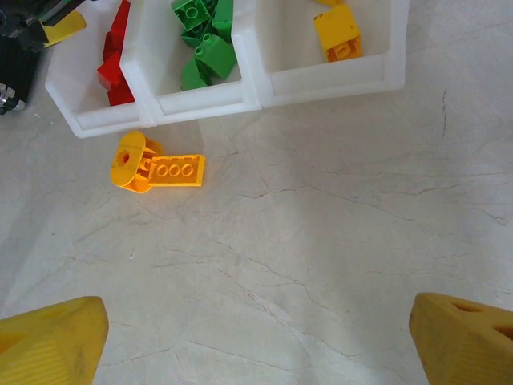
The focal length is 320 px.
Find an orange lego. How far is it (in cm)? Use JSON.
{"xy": [338, 34], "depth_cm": 27.0}
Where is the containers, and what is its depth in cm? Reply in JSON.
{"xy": [321, 80], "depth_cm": 26.1}
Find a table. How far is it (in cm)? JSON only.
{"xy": [321, 241], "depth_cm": 26.8}
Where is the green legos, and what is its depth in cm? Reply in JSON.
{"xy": [204, 52], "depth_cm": 32.7}
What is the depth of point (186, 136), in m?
0.35
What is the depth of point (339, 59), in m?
0.29
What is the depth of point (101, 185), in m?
0.39
